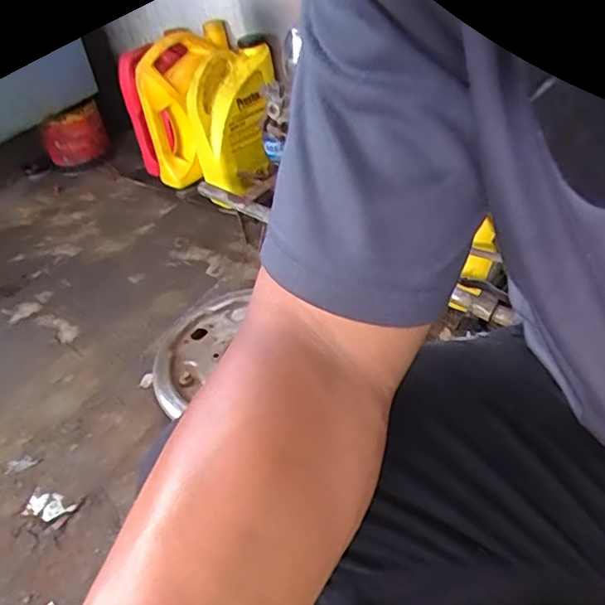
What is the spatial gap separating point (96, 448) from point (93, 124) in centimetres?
59.4

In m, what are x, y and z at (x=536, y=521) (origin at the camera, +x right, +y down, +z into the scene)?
(0.130, 0.121, 0.323)

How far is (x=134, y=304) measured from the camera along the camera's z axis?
100.4cm

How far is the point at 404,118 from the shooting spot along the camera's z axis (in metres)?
0.222

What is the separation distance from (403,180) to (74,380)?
825 millimetres

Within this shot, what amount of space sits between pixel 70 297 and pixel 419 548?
863 millimetres

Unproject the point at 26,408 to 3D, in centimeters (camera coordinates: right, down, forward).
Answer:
(-41.9, 16.2, 88.6)

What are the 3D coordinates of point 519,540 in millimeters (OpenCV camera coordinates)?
(117, 128, 314)

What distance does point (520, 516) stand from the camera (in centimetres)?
32.2

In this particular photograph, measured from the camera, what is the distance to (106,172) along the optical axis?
3.782 feet

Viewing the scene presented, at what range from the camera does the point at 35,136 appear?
1209 millimetres

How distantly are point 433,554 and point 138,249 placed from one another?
0.914 metres

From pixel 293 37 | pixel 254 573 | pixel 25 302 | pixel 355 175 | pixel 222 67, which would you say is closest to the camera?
pixel 254 573

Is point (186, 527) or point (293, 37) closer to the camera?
point (186, 527)

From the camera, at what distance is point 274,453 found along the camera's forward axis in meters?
0.220

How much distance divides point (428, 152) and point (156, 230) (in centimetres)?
95.8

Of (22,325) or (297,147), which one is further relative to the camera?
(22,325)

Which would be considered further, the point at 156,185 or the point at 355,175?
the point at 156,185

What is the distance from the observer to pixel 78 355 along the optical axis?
95.8cm

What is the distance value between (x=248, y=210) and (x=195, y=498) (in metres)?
0.777

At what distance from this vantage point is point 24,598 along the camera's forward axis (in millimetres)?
694

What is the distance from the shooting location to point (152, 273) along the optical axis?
1057mm

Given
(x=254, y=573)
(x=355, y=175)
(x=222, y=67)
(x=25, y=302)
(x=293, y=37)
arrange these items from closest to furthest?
(x=254, y=573)
(x=355, y=175)
(x=293, y=37)
(x=222, y=67)
(x=25, y=302)
